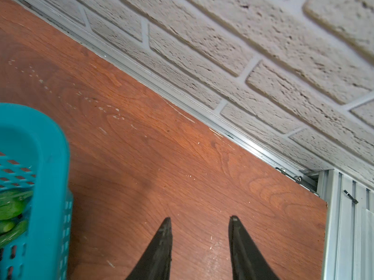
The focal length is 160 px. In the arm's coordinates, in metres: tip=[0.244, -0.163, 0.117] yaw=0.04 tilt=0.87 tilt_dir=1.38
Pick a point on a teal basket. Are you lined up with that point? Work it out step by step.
Teal basket: pixel (49, 168)
Where the gripper would land if it went straight down: (181, 216)
Error right in the image ≈ -0.099 m
Error up in the image ≈ 0.032 m
Image right, in the arm's axes = (cos(yaw), sin(yaw)) = (cos(0.04), sin(0.04)) = (0.999, 0.040)
Image up, in the arm's axes = (-sin(yaw), cos(yaw)) = (-0.040, 0.999)
Move = error right × image right + error up × image up = -0.099 × (0.999, 0.040) + 0.032 × (-0.040, 0.999) = (-0.100, 0.028) m
Goal = tip + move = (0.244, -0.163) + (-0.100, 0.028) = (0.144, -0.135) m
Length of the move = √((-0.100)² + 0.028²) = 0.104 m
Lined up (within 0.02 m)? 0.104 ≥ 0.02, so no
